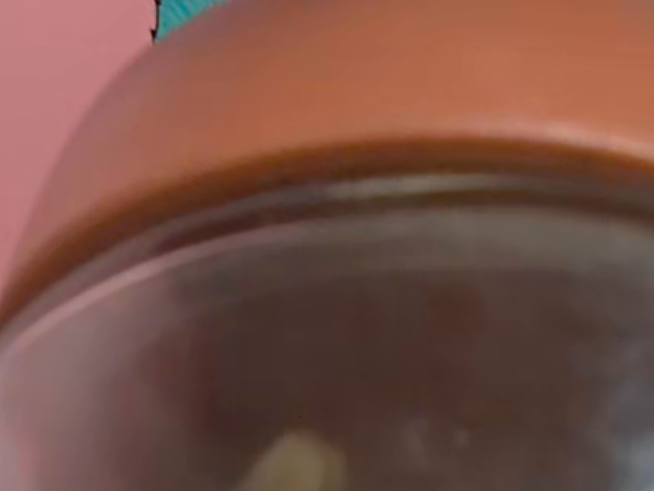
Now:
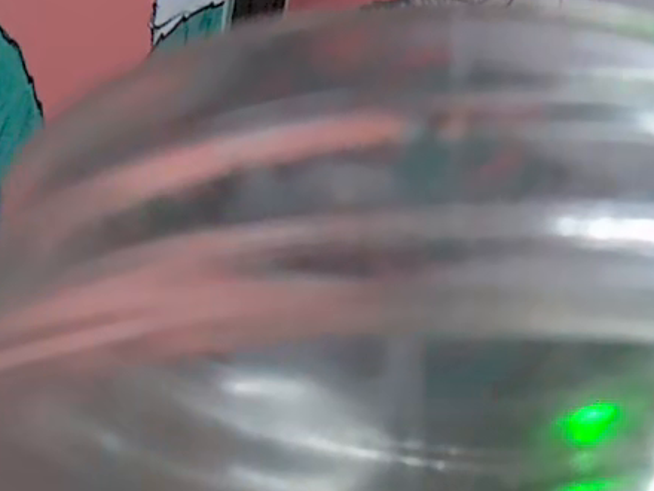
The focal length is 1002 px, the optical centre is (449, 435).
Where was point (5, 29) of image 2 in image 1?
hidden
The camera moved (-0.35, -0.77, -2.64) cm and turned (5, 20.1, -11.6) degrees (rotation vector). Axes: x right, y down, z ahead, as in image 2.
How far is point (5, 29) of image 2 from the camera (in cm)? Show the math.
Same point in image 1: hidden, so can't triangulate
Estimated depth ≈ 66.7 cm
